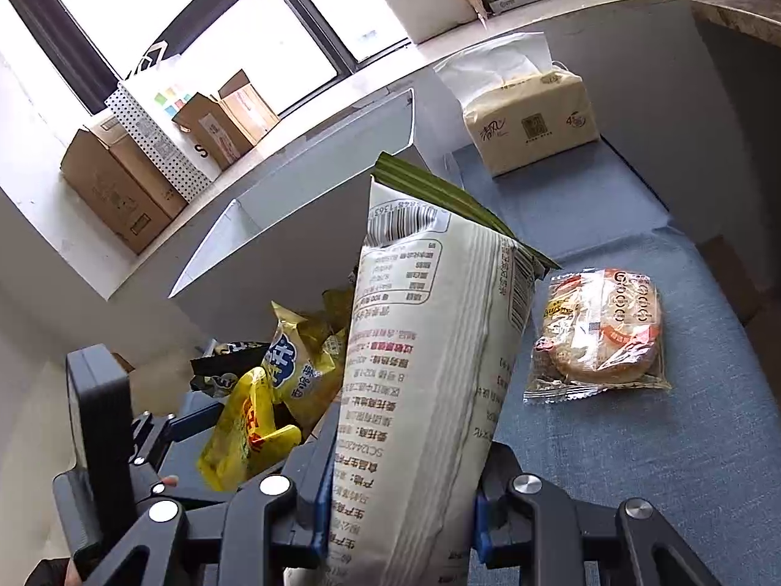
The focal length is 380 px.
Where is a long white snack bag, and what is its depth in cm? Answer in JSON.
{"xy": [429, 384], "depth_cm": 8.1}
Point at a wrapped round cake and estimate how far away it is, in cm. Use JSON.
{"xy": [606, 329], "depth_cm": 18.6}
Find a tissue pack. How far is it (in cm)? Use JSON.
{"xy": [527, 123], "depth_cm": 33.2}
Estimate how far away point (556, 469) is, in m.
0.173
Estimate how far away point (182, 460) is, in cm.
35.8
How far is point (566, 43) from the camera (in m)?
0.353
